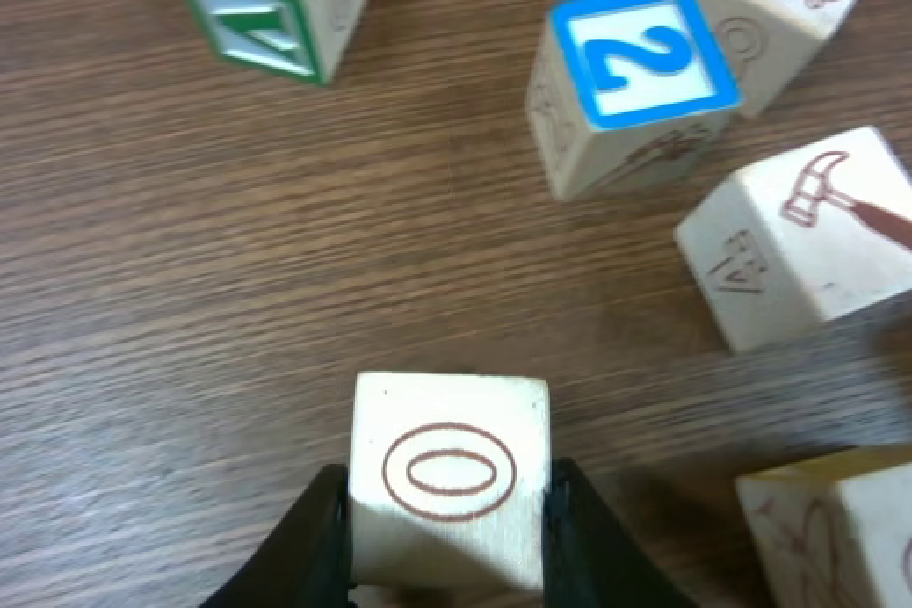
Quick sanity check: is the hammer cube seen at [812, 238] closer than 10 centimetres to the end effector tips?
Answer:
Yes.
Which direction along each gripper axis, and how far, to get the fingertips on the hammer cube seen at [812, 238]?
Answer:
Right 6.4 centimetres; up 3.8 centimetres; forward 2.2 centimetres.
